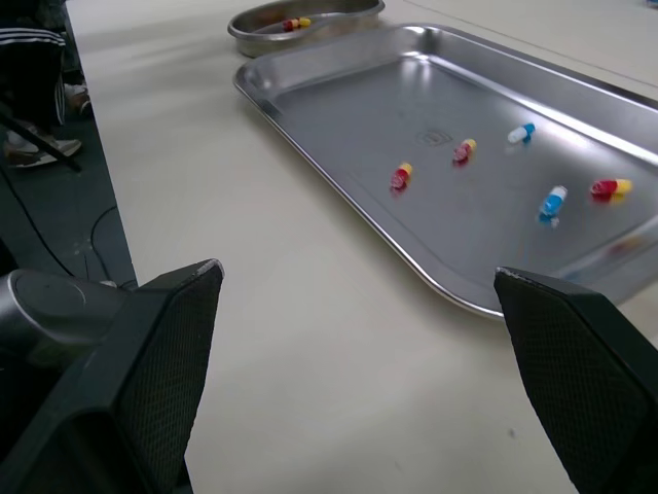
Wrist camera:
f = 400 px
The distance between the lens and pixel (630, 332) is 6.6 centimetres.
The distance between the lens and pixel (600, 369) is 6.4 centimetres.
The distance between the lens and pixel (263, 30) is 44.7 centimetres.
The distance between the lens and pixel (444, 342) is 16.1 centimetres.
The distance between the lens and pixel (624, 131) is 25.5 centimetres.
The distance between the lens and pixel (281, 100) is 32.7 centimetres.
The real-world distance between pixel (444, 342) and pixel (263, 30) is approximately 42.1 centimetres.
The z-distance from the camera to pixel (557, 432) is 7.6 centimetres.
